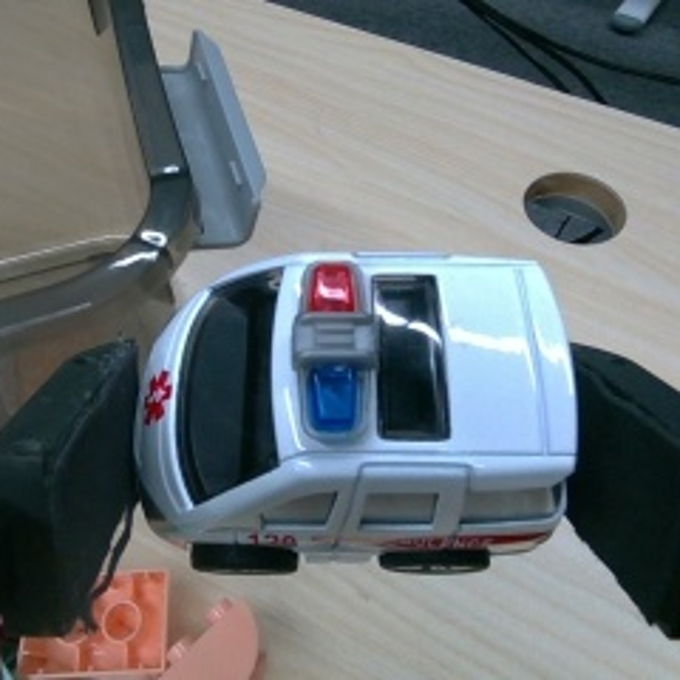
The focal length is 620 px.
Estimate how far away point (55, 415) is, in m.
0.074
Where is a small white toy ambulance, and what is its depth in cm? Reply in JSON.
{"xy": [358, 412], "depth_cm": 7.5}
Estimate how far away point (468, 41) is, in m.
1.424
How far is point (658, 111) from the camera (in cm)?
126.2
